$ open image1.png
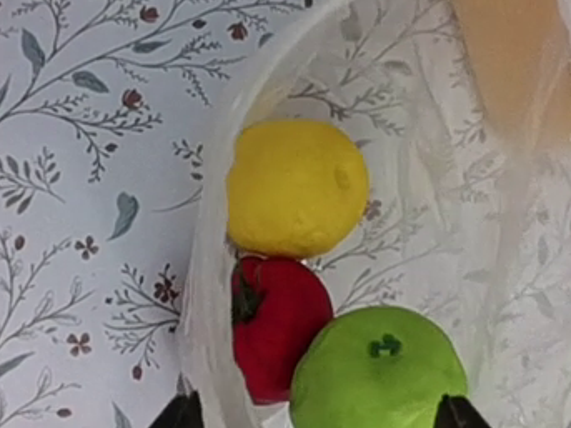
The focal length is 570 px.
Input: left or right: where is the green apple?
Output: right
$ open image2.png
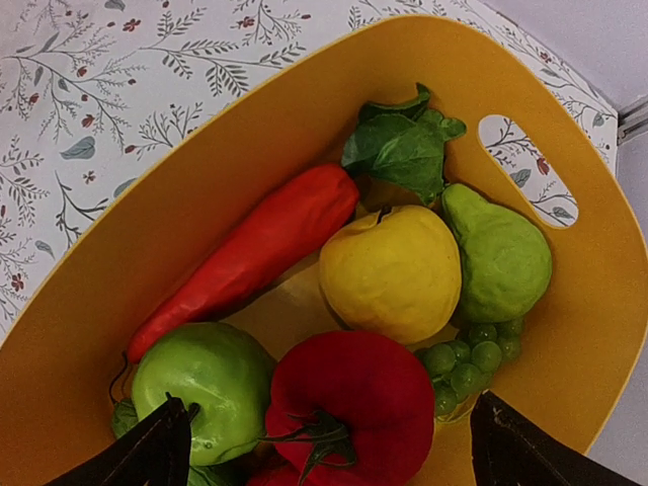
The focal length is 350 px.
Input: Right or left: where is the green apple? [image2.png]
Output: left
